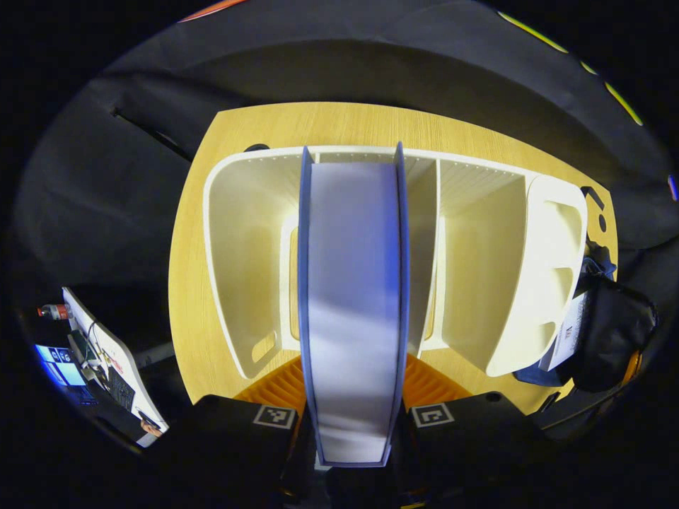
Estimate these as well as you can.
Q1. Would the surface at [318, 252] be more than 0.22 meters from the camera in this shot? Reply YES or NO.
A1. NO

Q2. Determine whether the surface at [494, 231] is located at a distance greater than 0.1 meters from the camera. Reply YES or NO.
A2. YES

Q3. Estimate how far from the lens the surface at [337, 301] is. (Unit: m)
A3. 0.094

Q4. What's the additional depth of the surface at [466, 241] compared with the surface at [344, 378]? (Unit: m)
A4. 0.161

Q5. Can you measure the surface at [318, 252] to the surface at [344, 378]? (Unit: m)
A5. 0.067

